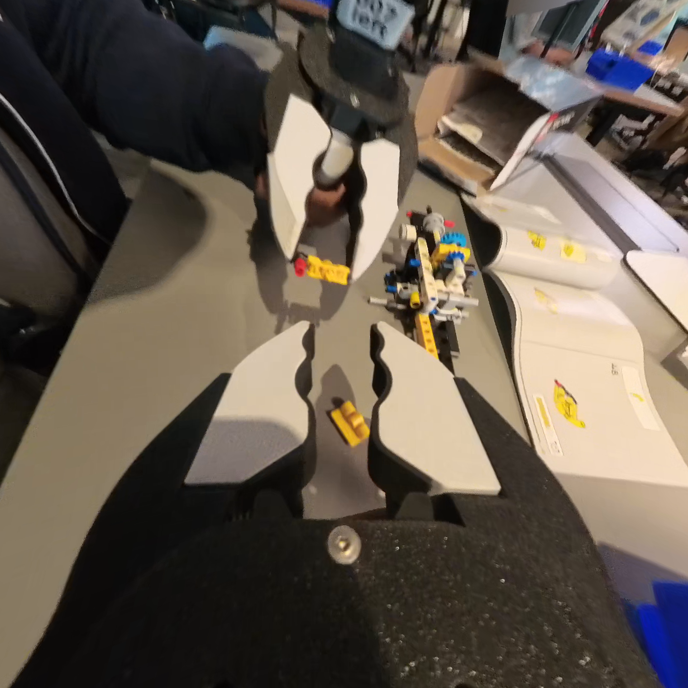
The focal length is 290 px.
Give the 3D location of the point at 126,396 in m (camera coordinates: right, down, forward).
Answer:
(-0.125, 0.030, 0.166)

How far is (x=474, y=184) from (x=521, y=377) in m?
0.262

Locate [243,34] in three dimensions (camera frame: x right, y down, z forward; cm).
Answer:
(-18.7, -57.5, 53.7)

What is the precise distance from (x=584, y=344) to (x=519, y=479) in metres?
0.246

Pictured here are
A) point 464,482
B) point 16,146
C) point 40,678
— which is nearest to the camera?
point 40,678

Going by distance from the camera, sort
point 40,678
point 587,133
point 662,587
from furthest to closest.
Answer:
1. point 587,133
2. point 662,587
3. point 40,678

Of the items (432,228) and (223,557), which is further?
(432,228)

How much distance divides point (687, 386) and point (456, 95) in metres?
0.461

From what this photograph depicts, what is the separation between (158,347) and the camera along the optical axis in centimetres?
18.6

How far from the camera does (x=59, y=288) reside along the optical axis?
0.189 m

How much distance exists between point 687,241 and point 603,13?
115.82 inches

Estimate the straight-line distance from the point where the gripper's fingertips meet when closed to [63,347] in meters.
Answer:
0.183

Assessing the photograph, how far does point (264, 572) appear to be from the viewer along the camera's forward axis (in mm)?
46

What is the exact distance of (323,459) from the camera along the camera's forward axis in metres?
0.170

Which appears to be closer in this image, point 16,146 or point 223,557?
point 223,557

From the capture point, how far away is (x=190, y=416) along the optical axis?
3.06 inches

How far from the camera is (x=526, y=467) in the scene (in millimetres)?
68

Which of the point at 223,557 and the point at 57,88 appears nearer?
the point at 223,557

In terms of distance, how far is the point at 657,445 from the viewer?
8.70 inches

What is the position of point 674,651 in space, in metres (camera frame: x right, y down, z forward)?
(0.145, 0.135, 0.127)

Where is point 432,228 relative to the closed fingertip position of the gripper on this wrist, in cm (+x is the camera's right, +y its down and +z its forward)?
(7.8, -9.2, 10.8)

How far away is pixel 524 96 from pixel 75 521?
683mm

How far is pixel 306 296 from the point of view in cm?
23.3

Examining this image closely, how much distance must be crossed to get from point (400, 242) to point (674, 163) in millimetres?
4641

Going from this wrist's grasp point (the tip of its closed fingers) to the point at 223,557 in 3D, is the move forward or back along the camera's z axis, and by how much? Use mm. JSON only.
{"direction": "back", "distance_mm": 97}

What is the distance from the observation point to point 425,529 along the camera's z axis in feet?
0.171

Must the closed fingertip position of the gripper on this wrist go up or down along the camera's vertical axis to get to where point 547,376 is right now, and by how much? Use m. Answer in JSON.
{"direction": "down", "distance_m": 0.034}
